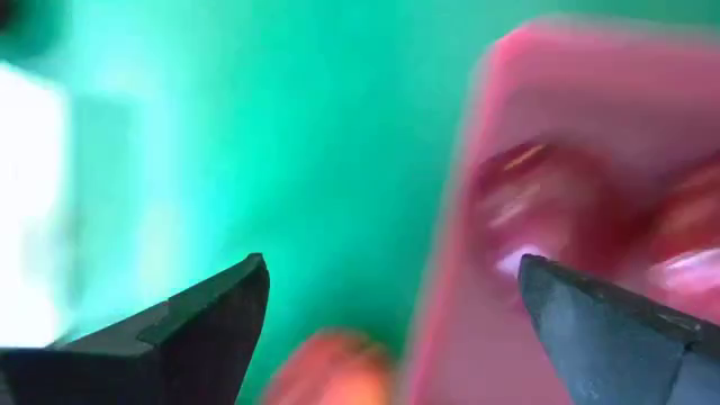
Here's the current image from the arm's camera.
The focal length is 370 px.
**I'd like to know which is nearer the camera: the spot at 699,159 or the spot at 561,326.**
The spot at 561,326.

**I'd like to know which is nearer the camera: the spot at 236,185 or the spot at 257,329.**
The spot at 257,329.

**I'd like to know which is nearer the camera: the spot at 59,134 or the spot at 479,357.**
The spot at 479,357.

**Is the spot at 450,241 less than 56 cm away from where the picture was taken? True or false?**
True.

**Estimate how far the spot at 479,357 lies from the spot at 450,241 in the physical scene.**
Roughly 7.6 cm.

